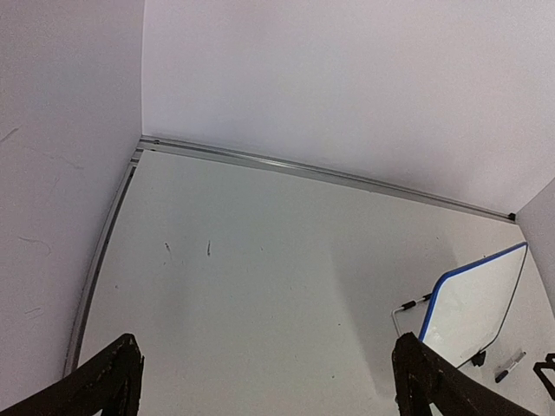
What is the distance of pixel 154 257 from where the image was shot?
0.406 m

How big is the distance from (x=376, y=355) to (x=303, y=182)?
348 mm

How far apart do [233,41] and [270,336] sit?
45.2 centimetres

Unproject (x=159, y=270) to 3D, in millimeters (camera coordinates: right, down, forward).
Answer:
(-158, 97, 396)

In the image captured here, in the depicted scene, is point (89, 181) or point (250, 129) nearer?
point (89, 181)

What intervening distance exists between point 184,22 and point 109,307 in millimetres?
438

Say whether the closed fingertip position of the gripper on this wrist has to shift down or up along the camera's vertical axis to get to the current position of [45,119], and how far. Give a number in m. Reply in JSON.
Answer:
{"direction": "up", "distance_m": 0.131}

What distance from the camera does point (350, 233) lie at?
0.529 metres

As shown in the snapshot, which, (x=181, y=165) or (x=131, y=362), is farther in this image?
(x=181, y=165)

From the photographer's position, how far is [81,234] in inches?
13.35

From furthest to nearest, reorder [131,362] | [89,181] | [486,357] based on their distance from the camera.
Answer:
1. [486,357]
2. [89,181]
3. [131,362]

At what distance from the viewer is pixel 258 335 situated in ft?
1.230

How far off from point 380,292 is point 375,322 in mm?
58

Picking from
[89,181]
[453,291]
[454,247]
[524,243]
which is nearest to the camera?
[453,291]

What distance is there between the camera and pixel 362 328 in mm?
417

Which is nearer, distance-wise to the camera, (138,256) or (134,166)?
(138,256)

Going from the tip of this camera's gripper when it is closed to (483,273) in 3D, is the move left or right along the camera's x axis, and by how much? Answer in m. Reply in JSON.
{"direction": "right", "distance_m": 0.288}

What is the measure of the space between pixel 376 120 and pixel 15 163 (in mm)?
576

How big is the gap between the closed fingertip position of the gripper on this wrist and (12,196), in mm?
243

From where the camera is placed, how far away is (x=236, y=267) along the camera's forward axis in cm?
43.1

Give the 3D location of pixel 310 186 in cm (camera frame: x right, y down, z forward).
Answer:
(8.0, -3.1, 57.8)

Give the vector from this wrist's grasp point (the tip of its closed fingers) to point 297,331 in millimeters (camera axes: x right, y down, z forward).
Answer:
(38, 131, 298)

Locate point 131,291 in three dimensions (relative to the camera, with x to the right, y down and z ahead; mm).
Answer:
(-191, 123, 365)

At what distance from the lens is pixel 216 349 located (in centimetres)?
34.8

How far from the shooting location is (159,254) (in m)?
0.411

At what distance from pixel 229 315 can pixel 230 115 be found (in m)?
0.359

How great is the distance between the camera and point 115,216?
428 mm
